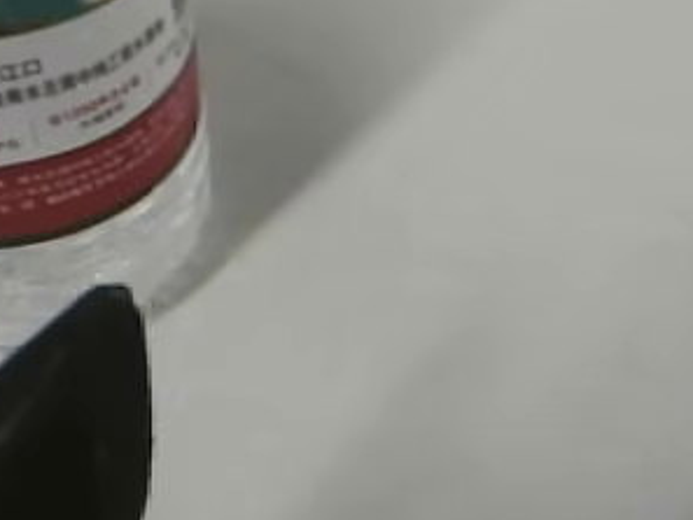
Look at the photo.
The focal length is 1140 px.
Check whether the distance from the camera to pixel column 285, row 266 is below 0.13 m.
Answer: no
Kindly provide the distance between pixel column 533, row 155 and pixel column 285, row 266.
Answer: about 0.06 m
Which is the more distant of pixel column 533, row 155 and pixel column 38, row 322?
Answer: pixel column 533, row 155
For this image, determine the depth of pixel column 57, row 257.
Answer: about 0.20 m
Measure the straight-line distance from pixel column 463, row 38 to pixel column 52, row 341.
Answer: about 0.19 m
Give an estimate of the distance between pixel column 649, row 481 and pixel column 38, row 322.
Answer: about 0.11 m
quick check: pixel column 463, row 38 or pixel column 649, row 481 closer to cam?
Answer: pixel column 649, row 481
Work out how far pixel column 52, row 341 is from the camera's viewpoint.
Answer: about 0.11 m
